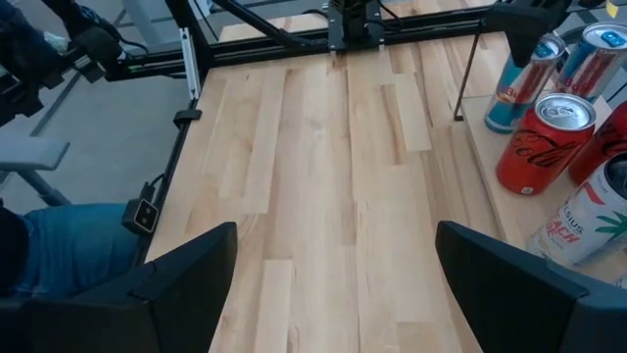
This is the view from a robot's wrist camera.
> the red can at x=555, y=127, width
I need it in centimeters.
For the red can at x=555, y=127, the width is 6.4cm.
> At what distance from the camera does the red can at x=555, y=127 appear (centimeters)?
In this image, the depth of the red can at x=555, y=127 is roughly 31.6cm.
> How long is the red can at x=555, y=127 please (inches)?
A ruler laid along the red can at x=555, y=127 would read about 5.0in.
